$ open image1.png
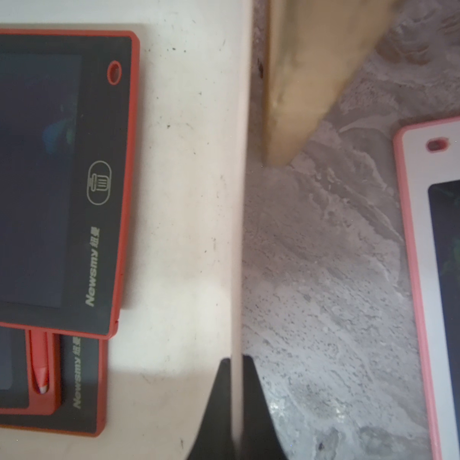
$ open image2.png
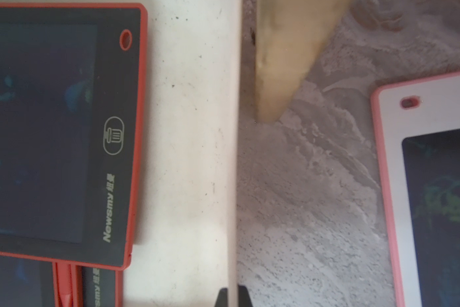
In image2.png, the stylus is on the left.
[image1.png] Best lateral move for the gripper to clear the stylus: right.
